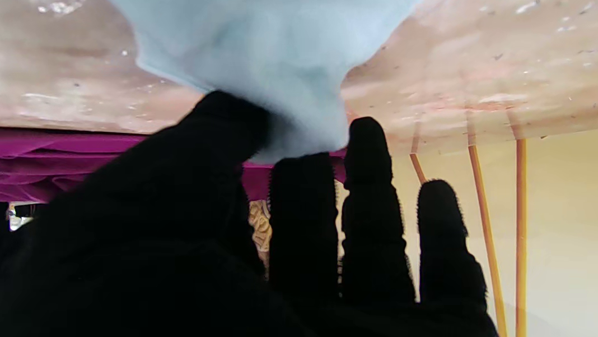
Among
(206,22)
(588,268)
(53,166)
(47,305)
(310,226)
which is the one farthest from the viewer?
(588,268)

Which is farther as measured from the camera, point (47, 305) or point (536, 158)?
point (536, 158)

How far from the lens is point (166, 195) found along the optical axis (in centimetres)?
6.3

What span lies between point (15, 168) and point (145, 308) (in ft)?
0.791

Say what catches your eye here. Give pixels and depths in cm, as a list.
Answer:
- light-blue sock [256, 41]: 7.9 cm

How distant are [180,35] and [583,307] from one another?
0.554 meters

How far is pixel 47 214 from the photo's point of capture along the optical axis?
0.056 metres

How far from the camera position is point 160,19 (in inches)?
2.89

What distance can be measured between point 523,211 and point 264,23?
1.612 feet

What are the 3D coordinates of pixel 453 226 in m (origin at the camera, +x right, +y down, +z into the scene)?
(0.067, 0.025, 0.131)

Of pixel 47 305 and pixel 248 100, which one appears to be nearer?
pixel 47 305

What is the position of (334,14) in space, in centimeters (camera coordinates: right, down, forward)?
(0.8, -3.7, 7.2)

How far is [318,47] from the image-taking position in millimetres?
83

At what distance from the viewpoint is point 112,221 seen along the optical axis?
0.057 m

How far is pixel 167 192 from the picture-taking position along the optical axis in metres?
0.063

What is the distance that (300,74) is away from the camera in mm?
93

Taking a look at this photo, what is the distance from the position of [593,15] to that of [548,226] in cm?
43.9

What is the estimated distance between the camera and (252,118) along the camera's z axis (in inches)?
3.79
